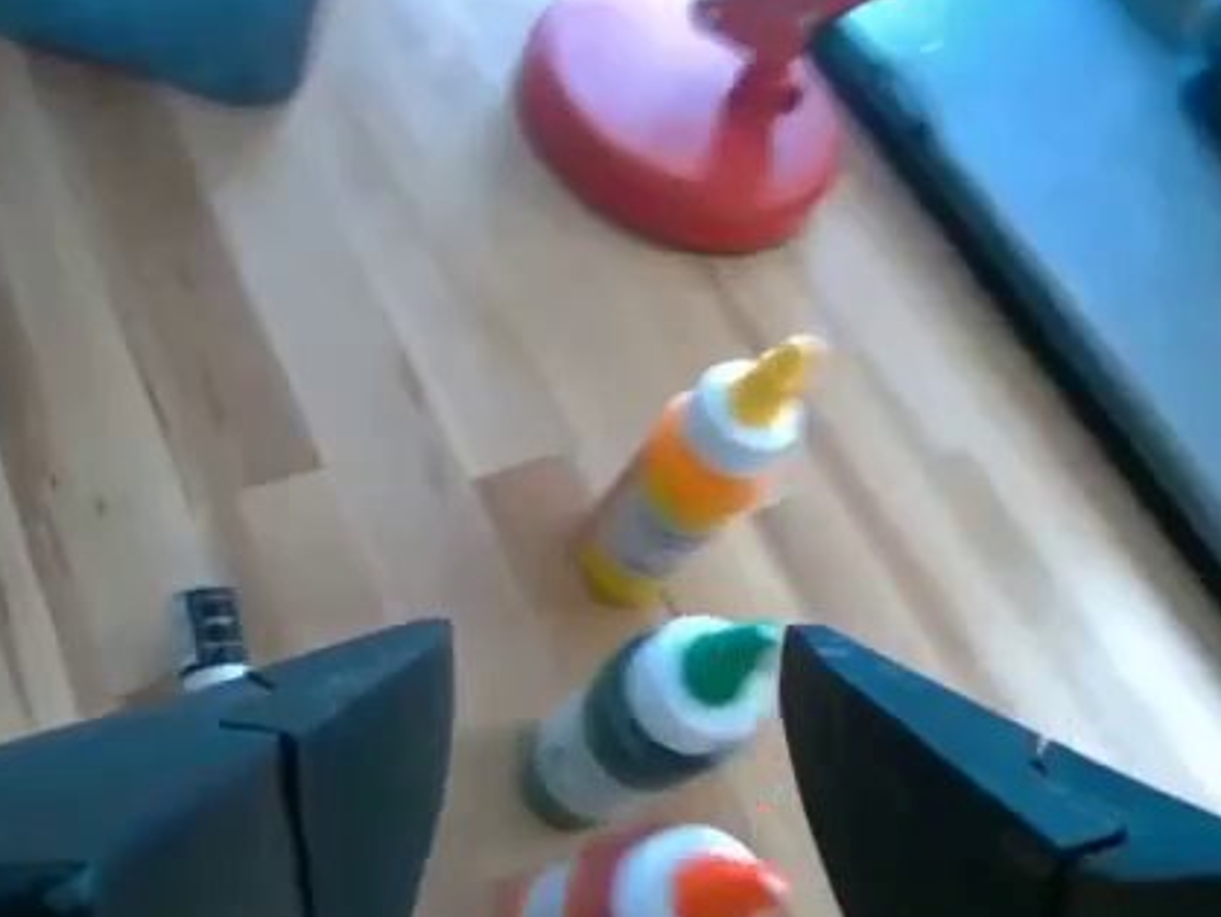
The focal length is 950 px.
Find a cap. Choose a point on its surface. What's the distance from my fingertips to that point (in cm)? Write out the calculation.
Where the fingertips would meet: pixel (632, 659), depth ≈ 10.9 cm
Cap: pixel (728, 655), depth ≈ 19.1 cm
Forward = object depth - fingertip depth = 19.1 - 10.9 = 8.2 cm
Right of the fingertips ≈ 2.7 cm
Down from the fingertips ≈ 1.3 cm
Distance = √(forward² + right² + down²) = √(8.2² + 2.7² + 1.3²) = 8.7 cm
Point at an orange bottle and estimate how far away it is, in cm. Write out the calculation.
Location: (728, 427)
Edge pixels: (654, 430), (758, 502)
Size in the image = √((758 - 654)² + (502 - 430)²) = 126 px
Real size ≈ 3.3 cm
Depth = focal length · real size / size in the image = 950 · 3.3 / 126 = 24.9 cm
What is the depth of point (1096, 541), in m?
0.390
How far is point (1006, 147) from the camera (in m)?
2.108
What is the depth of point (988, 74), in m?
2.235
